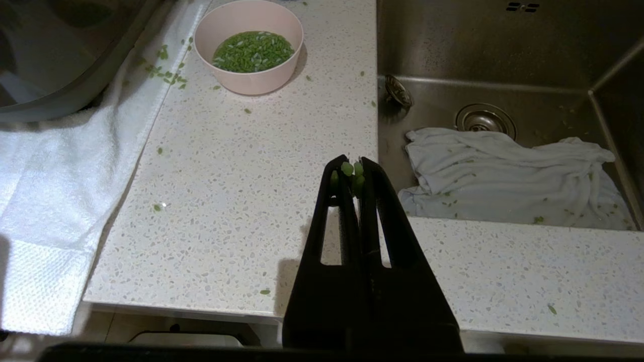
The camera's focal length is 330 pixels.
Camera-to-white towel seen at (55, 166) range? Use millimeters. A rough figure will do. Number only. 334
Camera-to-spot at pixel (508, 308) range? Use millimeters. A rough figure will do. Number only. 280
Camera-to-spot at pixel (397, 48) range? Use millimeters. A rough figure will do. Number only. 624
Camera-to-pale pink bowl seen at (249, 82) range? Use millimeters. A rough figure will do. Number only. 359
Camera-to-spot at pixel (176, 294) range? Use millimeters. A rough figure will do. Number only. 293
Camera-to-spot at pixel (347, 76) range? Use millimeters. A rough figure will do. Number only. 391
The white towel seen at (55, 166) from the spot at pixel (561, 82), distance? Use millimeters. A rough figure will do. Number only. 861
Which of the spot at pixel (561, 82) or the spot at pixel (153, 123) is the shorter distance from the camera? spot at pixel (153, 123)
